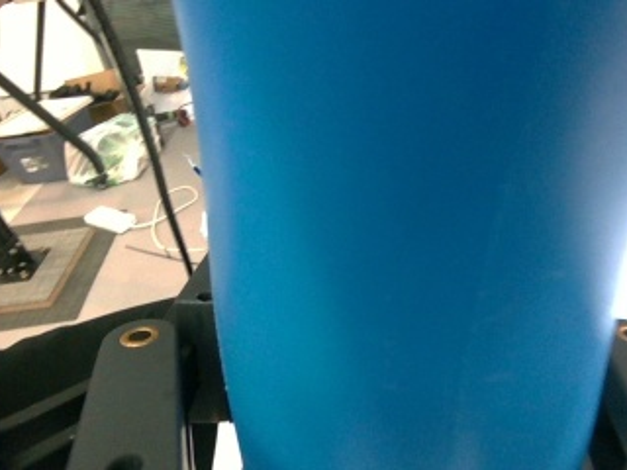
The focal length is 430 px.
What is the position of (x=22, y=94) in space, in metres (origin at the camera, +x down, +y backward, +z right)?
(-0.626, -1.915, -1.298)

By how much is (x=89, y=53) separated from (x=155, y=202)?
2.167m

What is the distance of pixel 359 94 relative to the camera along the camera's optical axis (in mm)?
36

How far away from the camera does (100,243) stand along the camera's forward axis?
1.769m

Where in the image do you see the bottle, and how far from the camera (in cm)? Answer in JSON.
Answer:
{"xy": [418, 243], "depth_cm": 4.2}

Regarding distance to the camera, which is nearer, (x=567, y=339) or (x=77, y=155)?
(x=567, y=339)

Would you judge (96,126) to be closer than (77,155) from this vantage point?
No

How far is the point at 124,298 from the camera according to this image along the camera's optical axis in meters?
1.472

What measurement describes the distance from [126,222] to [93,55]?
2.271 metres

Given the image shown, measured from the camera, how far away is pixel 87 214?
1.989 metres

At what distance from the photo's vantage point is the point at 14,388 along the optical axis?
40.7cm

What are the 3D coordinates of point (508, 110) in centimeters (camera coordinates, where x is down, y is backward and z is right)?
(-1.1, -3.6, 1.7)

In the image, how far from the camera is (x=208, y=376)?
0.269ft

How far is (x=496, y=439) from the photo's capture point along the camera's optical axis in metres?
0.055

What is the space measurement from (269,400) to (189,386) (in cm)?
2.5

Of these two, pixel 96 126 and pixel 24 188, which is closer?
pixel 24 188

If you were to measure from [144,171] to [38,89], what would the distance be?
123.9 cm

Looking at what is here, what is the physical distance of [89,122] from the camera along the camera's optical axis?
255.2 cm
